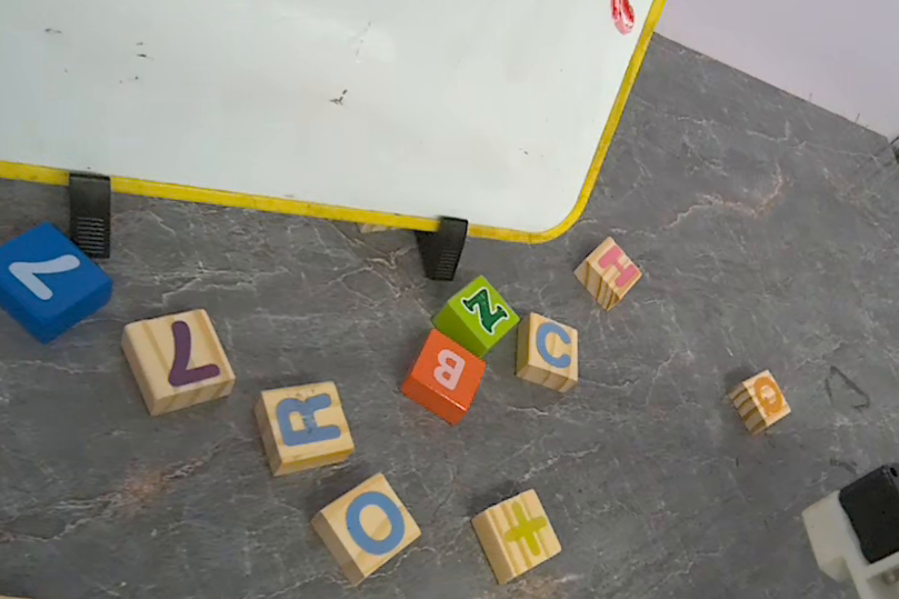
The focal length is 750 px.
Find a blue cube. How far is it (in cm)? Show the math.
Position in the image: (43, 281)
Edges: (12, 314), (75, 246)
Span in pixels = sqrt((75 - 12)**2 + (314 - 246)**2) = 93 px
True span ~ 3.1 cm
Distance = focal length * true span / span in pixels = 750 * 3.1 / 93 = 25.0 cm
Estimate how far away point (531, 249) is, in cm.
43.3
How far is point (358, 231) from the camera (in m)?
0.372
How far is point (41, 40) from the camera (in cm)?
25.5
